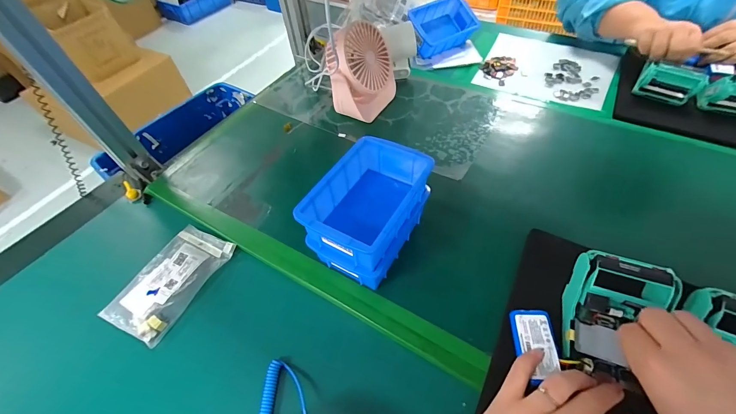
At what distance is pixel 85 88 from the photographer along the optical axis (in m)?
0.414

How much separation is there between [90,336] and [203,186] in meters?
0.382

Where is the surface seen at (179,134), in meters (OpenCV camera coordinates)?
(-0.544, -0.209, 0.914)

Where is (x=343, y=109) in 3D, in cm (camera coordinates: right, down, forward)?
(-4.2, -16.6, 53.7)

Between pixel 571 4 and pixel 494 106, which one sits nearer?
pixel 494 106

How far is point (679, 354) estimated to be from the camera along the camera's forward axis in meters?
0.226

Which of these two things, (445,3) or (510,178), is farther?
(445,3)

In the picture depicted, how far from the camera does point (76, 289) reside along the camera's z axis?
1.639 ft

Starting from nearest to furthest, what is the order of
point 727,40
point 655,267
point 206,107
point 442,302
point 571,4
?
point 655,267 < point 442,302 < point 727,40 < point 571,4 < point 206,107

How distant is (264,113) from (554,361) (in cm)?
56.1

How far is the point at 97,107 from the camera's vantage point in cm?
43.6

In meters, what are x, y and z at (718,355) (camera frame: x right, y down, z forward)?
(0.244, 0.104, 0.221)

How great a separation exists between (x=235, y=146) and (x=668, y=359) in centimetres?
57.2

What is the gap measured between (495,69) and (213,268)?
0.634 meters

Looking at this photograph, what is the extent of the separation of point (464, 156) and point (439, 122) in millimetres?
92

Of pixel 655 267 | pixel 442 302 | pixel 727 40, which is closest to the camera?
pixel 655 267

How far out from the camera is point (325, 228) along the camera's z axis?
306 millimetres

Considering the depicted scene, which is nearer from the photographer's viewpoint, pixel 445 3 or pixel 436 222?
pixel 436 222

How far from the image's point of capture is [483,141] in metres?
0.514

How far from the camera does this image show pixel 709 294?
0.278 meters

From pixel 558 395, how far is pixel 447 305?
143 mm

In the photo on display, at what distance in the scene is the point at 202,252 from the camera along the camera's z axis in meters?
0.422

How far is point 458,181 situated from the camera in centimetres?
46.4
